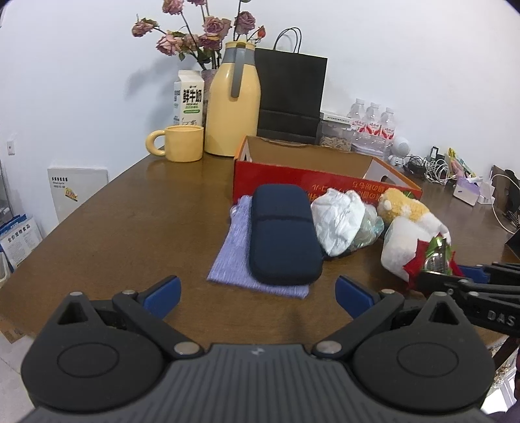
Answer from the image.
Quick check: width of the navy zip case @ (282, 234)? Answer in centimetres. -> 7.0 cm
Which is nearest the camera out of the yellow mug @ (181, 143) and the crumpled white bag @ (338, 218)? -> the crumpled white bag
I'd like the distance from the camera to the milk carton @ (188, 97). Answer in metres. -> 0.618 m
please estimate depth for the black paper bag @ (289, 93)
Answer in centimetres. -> 67.1 cm
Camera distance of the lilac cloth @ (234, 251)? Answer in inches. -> 10.3 in
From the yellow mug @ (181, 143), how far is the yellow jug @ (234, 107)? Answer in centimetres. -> 15.9 cm
